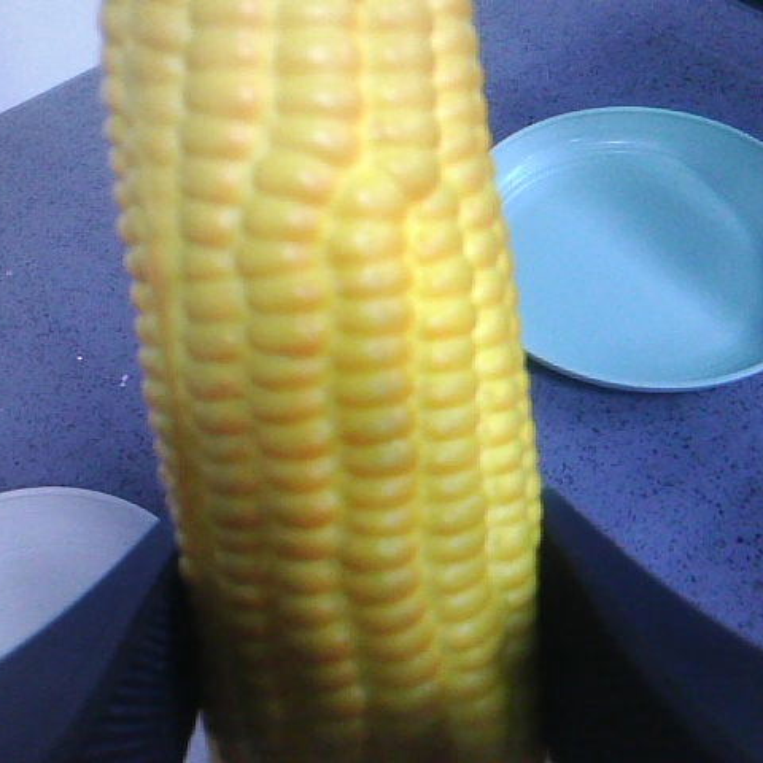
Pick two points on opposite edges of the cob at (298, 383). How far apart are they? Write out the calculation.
Physical size ≈ 4.5 cm
Edge pixels: (150, 404), (523, 352)
Size in the image = √((523 - 150)² + (404 - 352)²) = 377 px
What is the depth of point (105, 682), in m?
0.073
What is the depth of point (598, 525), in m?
0.340
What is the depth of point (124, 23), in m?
0.083
